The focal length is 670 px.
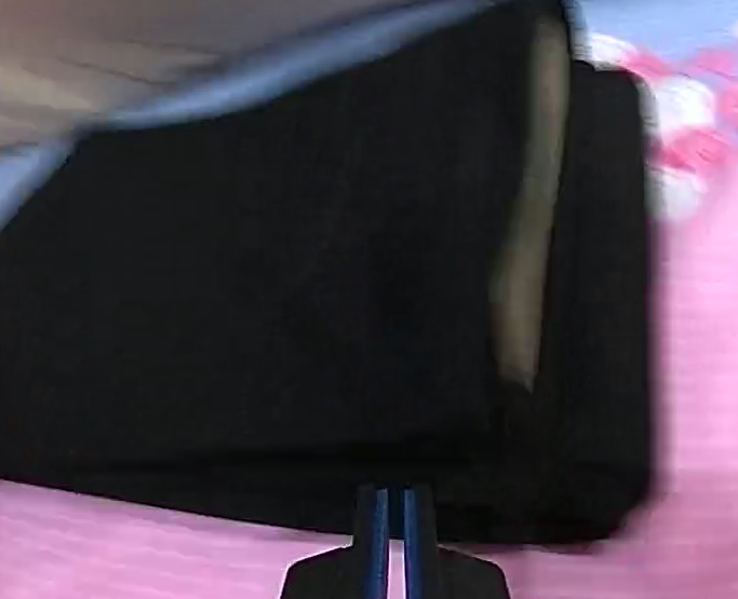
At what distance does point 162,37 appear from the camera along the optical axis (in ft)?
1.19

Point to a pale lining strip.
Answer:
(538,213)

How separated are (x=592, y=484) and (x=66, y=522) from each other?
161 millimetres

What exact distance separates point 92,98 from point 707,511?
1.358 ft

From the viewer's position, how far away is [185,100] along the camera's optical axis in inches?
15.28

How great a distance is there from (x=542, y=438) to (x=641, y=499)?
0.080ft

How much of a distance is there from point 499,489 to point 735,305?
0.247 ft

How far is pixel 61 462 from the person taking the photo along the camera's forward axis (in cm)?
19.5

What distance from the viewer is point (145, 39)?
0.36 meters

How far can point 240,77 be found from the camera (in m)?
0.37

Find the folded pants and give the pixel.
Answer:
[273,299]

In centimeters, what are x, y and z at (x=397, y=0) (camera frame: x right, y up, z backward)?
(1.4, 16.2, -33.7)

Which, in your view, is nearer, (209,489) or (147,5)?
(209,489)

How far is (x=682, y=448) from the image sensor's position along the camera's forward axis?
12.9cm

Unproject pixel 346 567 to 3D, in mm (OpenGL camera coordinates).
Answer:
(-4, -39, -93)

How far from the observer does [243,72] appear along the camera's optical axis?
371 millimetres

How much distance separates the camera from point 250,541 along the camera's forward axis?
15.5 cm

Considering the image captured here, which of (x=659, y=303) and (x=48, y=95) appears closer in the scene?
(x=659, y=303)
